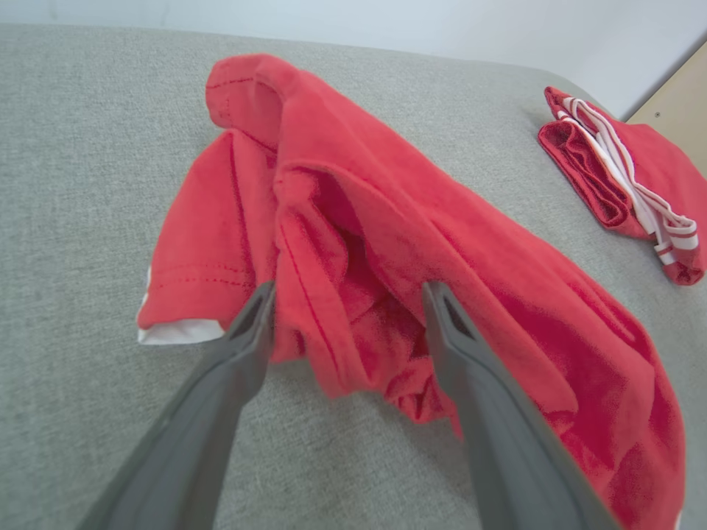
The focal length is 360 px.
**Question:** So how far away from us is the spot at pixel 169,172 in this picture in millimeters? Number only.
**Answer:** 160

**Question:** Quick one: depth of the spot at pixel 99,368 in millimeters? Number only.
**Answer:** 111

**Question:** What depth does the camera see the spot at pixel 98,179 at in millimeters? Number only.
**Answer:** 146

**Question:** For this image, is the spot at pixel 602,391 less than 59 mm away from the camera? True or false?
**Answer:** False

